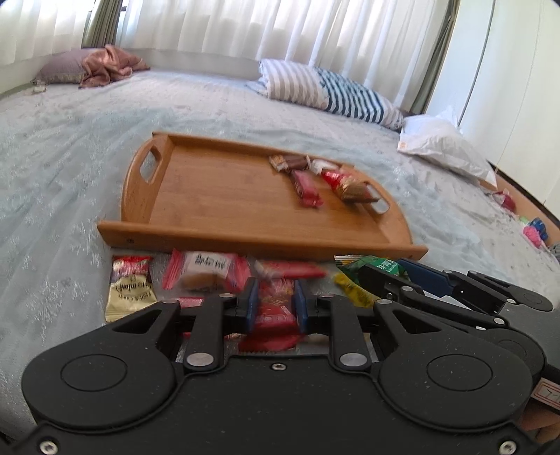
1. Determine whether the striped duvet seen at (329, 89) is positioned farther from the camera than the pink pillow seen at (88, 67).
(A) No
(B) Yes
B
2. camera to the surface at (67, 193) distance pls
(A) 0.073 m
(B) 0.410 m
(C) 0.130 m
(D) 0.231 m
D
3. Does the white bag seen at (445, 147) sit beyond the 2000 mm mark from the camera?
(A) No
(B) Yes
A
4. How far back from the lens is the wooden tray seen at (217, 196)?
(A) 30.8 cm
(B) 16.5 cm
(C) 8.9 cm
A
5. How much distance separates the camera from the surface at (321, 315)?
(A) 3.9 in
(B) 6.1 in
A
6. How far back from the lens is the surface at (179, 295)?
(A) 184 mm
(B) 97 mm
A
